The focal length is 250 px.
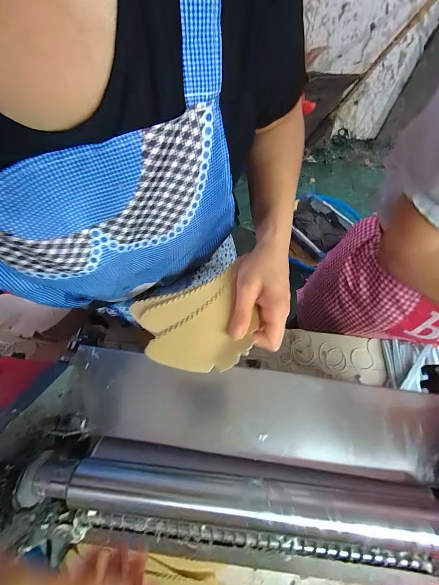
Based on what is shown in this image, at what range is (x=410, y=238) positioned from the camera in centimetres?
26.9

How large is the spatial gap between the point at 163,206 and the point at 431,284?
29.9 centimetres

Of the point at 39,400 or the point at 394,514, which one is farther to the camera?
the point at 39,400

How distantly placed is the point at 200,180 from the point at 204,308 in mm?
138

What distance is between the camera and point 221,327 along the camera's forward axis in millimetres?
280

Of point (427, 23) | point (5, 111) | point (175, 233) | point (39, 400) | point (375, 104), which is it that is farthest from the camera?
point (375, 104)

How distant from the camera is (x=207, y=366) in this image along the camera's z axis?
26.1 cm

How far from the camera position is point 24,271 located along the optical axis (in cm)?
20.9

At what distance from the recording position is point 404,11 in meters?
1.203

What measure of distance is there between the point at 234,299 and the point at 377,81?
2073 millimetres

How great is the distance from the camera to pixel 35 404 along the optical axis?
0.264 meters

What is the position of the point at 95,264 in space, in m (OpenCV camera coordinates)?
(-0.113, -0.025, 0.224)

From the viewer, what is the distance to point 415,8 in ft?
3.895

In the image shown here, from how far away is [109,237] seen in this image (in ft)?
0.712

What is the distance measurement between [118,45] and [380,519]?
0.420m

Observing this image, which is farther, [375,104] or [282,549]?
[375,104]

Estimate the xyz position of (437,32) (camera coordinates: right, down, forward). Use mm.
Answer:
(1106, -1323, 1255)

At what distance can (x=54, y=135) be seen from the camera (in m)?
0.155

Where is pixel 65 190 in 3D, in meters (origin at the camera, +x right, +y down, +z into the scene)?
(-0.110, -0.073, 0.176)

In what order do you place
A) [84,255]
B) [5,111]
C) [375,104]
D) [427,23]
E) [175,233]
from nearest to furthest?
[5,111] < [84,255] < [175,233] < [427,23] < [375,104]

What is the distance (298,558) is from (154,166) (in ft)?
1.409

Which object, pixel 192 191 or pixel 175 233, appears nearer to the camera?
pixel 192 191

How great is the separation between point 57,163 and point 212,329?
0.199m
